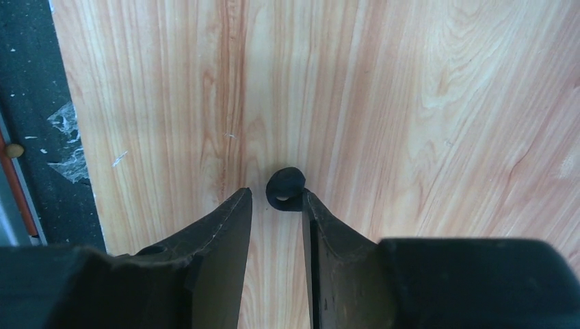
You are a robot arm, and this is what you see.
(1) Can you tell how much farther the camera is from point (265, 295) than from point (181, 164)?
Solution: 5.8 cm
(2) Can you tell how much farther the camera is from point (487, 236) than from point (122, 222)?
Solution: 7.4 cm
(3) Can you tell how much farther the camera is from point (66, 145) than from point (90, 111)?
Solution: 2.3 cm
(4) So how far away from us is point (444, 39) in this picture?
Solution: 13.9 cm
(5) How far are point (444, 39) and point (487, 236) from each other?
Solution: 16.2 cm
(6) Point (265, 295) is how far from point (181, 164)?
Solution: 11.2 cm
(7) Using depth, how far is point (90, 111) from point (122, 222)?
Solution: 5.9 cm
